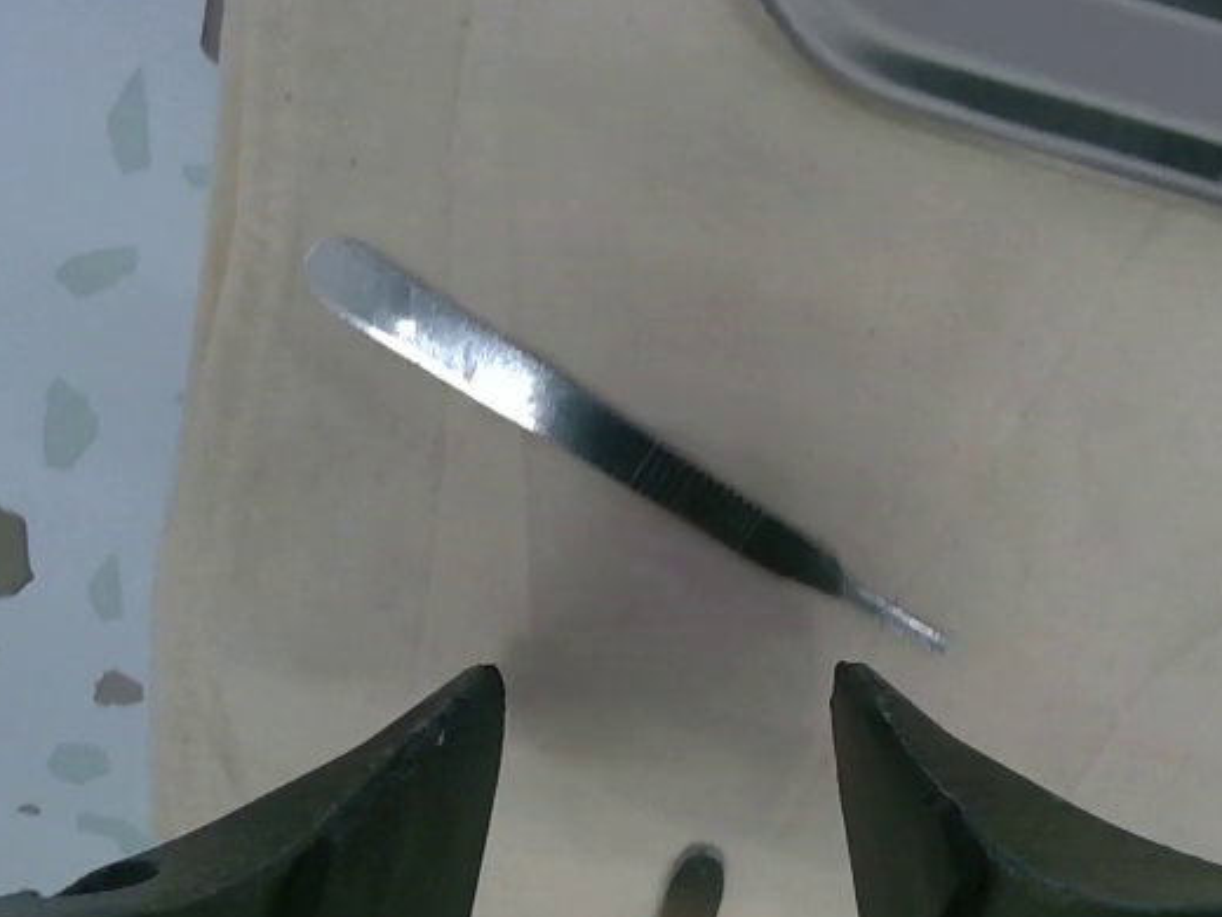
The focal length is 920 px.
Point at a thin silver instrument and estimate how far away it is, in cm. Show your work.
Location: (410, 318)
Opposite edges: (309, 253), (932, 650)
Size in pixels = sqrt((932 - 309)^2 + (650 - 253)^2) = 739 px
Real size: about 12.5 cm
Distance from the camera = focal length * real size / size in pixels = 920 * 12.5 / 739 = 15.6 cm
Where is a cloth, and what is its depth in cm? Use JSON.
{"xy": [1124, 431], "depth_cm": 14.9}
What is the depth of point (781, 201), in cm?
13.7
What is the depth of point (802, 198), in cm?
13.7
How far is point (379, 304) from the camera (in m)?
0.15
